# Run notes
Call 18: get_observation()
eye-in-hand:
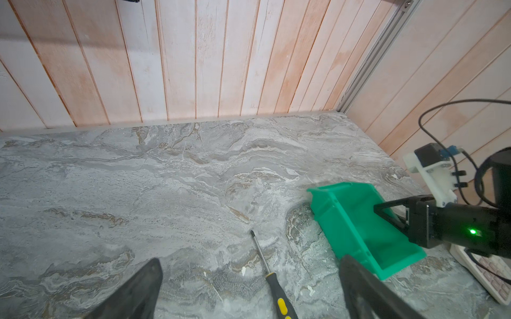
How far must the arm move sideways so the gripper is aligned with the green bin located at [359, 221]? Right: 0.251 m
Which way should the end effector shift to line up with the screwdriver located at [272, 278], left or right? Right
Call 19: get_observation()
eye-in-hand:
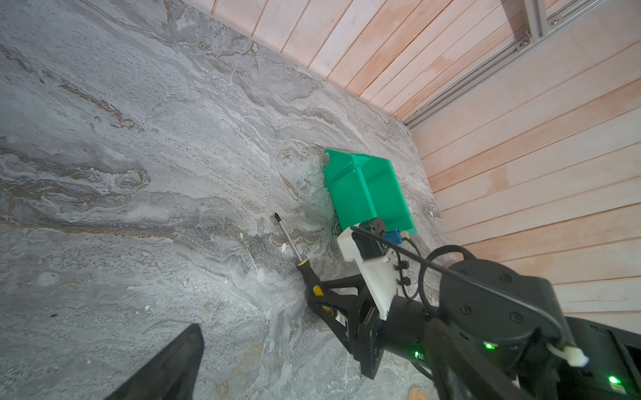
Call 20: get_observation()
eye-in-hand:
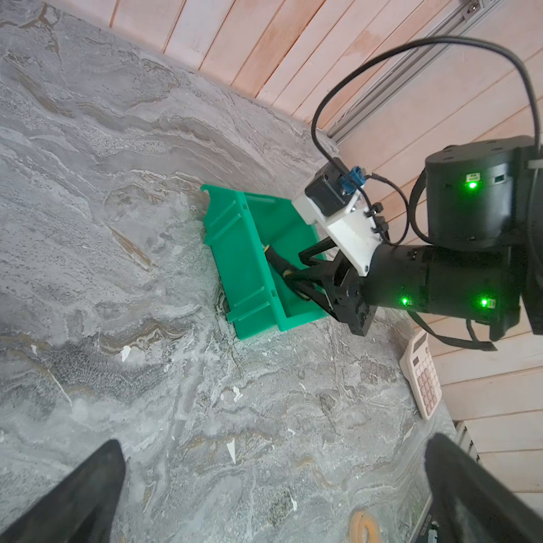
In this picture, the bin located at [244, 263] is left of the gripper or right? Left
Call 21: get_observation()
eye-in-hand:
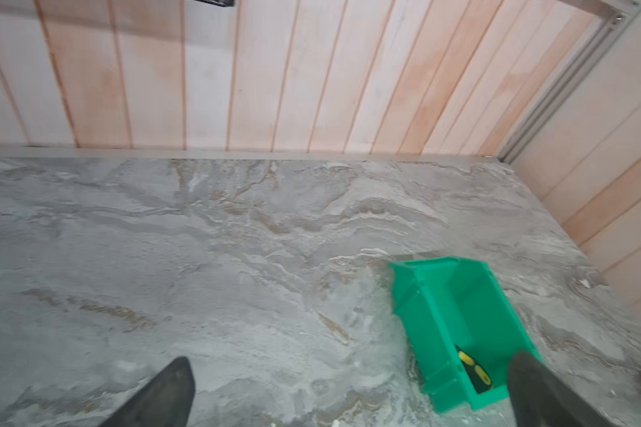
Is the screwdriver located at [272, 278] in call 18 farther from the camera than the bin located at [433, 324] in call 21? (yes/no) No
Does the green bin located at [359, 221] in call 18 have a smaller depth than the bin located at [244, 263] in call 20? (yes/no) No
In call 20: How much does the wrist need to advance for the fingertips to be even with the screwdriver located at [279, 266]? ~0.262 m
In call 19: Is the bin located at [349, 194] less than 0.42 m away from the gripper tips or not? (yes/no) Yes
